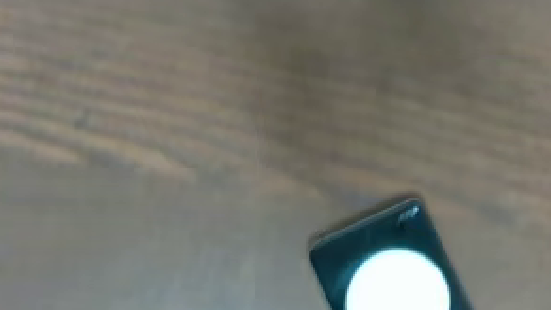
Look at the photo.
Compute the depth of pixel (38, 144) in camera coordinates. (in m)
0.356 metres.
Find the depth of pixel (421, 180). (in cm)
34.6 centimetres.
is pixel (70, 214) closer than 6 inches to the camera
No.
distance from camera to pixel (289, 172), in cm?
34.9 centimetres.
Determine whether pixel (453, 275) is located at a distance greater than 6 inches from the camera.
Yes.
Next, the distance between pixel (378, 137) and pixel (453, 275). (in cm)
8.9 centimetres.
